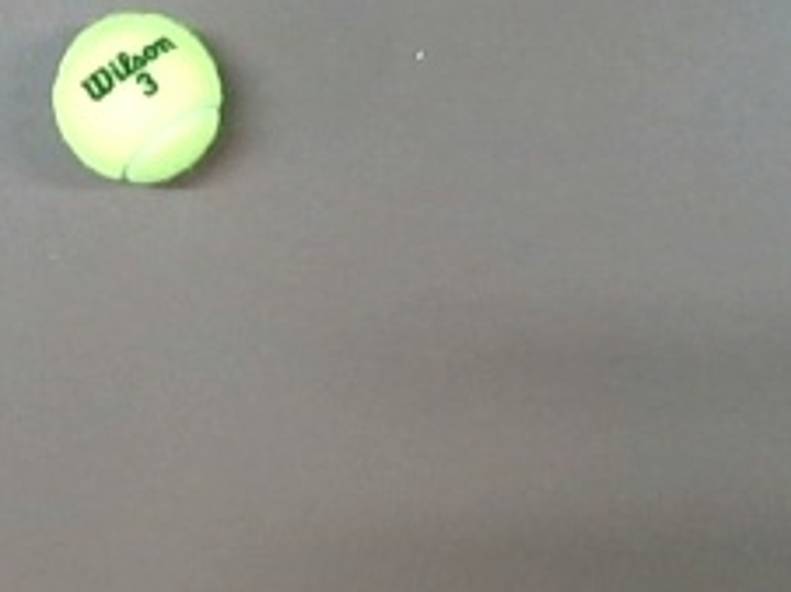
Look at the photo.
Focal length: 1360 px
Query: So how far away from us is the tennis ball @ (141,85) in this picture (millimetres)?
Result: 534 millimetres
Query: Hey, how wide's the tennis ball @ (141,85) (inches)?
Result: 3 inches
